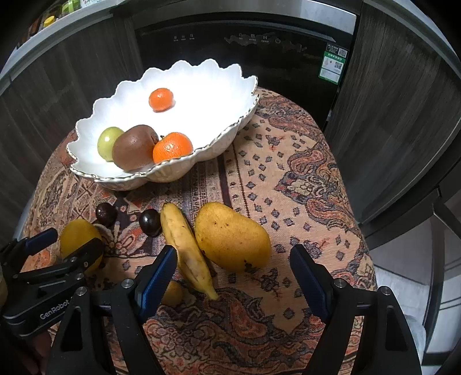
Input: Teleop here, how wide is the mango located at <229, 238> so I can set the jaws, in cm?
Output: ~4.6 cm
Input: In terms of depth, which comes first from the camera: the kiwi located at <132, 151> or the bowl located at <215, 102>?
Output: the kiwi
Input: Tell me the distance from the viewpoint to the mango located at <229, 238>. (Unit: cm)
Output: ~13.6 cm
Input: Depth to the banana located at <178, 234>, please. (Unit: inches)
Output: ~5.8 in
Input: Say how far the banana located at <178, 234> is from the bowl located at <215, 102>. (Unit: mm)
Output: ~226 mm
